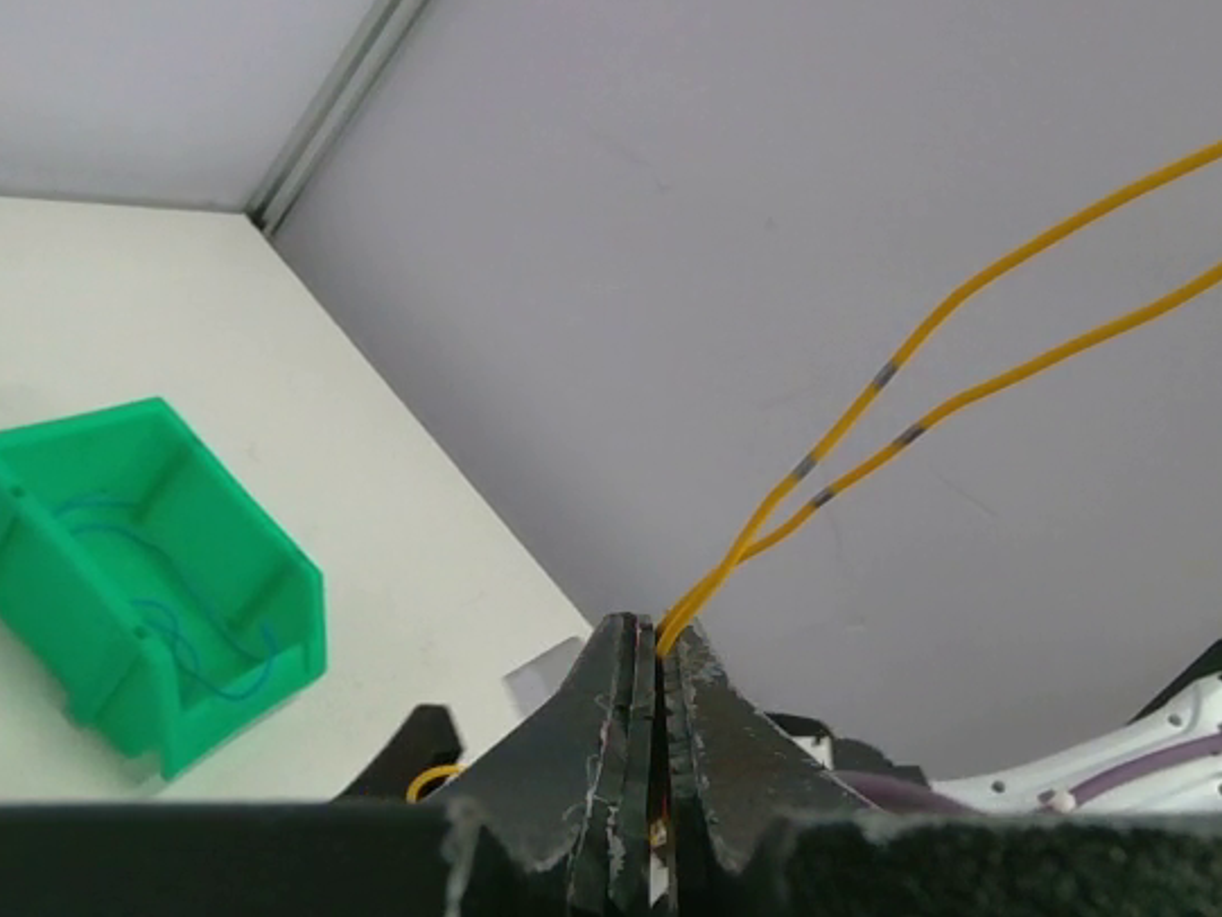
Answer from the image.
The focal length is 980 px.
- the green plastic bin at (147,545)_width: 0.18m.
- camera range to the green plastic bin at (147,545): 0.58m.
